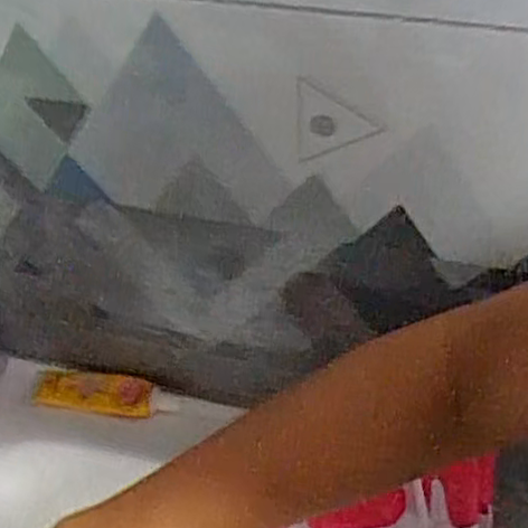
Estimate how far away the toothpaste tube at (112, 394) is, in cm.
67.0
